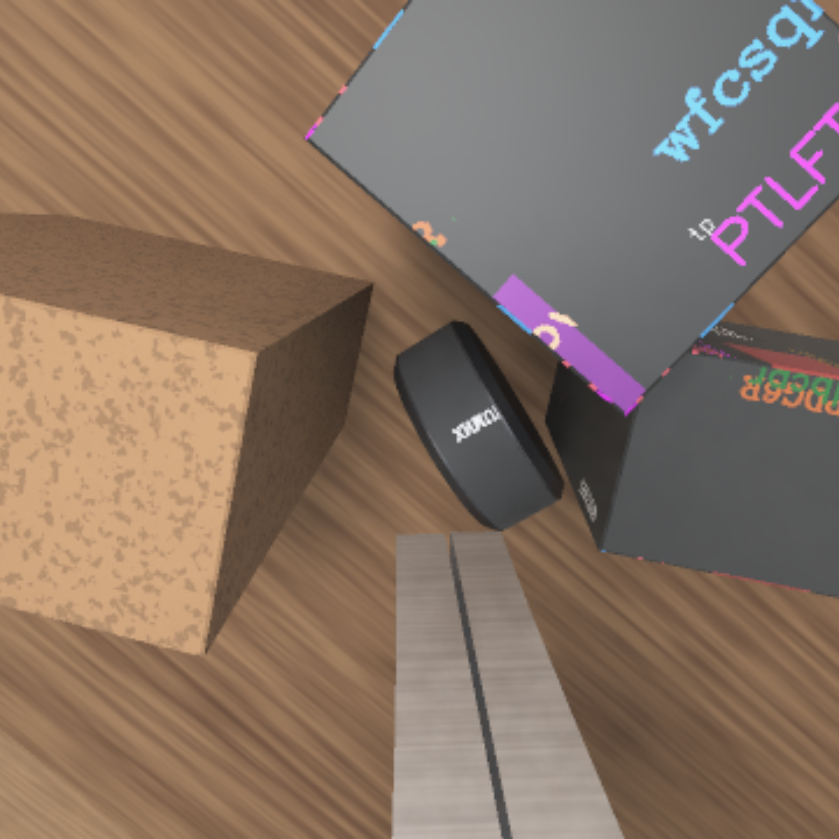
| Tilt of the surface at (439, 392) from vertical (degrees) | 53 |
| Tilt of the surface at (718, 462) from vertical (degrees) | 90 |
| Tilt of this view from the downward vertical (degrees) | 14 |
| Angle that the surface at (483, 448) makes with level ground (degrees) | 1 |
